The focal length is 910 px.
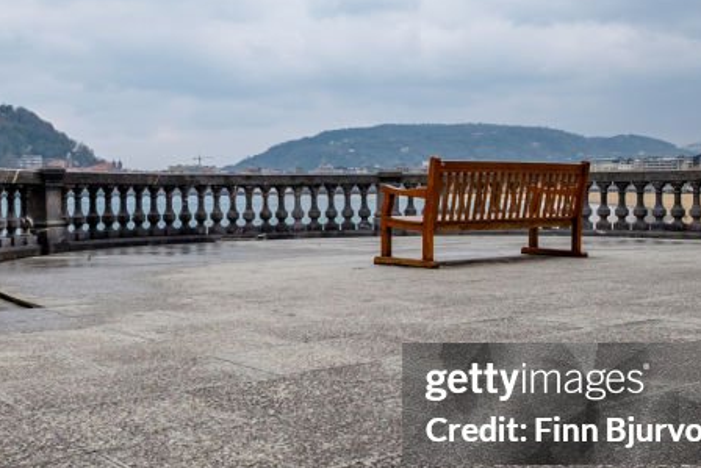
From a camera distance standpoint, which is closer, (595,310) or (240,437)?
(240,437)

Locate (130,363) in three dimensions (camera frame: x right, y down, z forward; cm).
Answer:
(-101, 60, 410)

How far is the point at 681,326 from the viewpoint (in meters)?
5.31

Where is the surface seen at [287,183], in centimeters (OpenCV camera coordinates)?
(-100, -77, 1400)

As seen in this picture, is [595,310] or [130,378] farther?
[595,310]

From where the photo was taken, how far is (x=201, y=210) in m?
12.9

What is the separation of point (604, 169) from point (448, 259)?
19.5 ft

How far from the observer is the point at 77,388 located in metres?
3.62

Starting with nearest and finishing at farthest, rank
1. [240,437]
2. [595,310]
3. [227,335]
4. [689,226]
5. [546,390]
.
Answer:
[240,437]
[546,390]
[227,335]
[595,310]
[689,226]

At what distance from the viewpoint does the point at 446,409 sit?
136 inches

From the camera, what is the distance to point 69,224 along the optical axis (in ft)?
36.7

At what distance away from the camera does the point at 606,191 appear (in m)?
15.2

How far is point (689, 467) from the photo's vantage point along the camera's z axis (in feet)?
9.34

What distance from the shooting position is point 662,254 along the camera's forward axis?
35.7 feet

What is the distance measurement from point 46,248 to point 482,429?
27.8ft

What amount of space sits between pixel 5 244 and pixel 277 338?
20.2ft

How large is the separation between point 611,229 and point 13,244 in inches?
373

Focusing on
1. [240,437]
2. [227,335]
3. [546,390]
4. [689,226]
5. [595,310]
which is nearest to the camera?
[240,437]

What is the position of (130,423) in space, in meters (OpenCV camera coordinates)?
(-0.77, 0.66, 3.12)

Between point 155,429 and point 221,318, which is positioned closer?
point 155,429

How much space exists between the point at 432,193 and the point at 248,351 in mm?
4513

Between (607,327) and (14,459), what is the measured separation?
138 inches

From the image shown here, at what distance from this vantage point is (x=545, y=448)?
3005 mm
